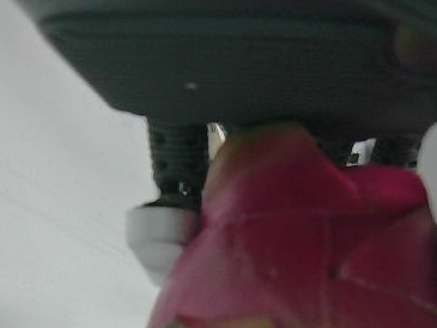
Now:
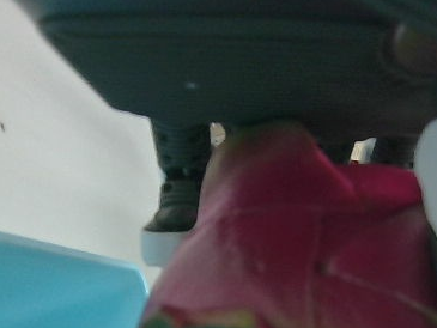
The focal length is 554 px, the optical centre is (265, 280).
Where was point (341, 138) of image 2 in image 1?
on the gripper
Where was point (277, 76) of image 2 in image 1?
on the gripper
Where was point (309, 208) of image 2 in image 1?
moved
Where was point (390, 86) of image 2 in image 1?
on the gripper
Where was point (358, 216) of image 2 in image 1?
moved
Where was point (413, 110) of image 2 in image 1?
on the gripper
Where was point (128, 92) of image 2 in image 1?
on the gripper
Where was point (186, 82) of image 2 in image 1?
on the gripper
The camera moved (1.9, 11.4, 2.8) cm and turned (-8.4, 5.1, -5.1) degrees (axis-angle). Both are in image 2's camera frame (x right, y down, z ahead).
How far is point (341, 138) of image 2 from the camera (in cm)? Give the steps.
Same point in image 1: it moves with the camera, so can't triangulate
Depth by eye ≈ 10.6 cm
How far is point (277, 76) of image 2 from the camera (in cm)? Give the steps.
Same point in image 1: it moves with the camera, so can't triangulate
Depth by eye ≈ 8.7 cm
